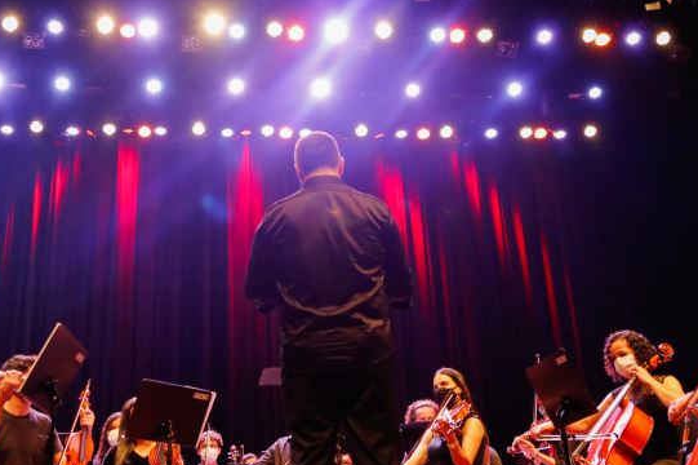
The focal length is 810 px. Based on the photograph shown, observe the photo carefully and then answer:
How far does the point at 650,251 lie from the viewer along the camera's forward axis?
1148cm

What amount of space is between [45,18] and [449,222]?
591 centimetres

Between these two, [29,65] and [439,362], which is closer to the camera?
[29,65]

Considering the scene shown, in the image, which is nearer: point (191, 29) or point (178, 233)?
point (191, 29)

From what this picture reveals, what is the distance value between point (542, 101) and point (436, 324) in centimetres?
317

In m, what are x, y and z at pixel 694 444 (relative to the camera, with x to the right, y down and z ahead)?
(1.85, 1.13, 4.65)

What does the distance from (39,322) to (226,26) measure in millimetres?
4540

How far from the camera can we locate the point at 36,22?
26.3 feet

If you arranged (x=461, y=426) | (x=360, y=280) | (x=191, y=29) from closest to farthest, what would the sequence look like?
(x=360, y=280) → (x=461, y=426) → (x=191, y=29)

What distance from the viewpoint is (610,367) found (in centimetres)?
623

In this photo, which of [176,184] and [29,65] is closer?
[29,65]

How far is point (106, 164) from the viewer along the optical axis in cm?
1062

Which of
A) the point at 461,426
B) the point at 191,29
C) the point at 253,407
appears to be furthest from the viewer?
the point at 253,407

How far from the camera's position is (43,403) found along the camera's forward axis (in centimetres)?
465

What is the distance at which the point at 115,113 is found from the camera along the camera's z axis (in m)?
9.84

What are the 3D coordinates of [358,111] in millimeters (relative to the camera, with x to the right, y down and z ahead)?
(110, -1539, 10258)

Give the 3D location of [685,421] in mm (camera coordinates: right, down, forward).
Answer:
(2064, 1153, 5303)

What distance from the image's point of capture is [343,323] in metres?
3.27

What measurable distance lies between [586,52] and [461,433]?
5078 mm

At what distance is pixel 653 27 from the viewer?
8.94m

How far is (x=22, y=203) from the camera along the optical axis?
10.3 meters

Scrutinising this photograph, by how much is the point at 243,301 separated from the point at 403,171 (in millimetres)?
2861

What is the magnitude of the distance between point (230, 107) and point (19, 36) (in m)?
2.70
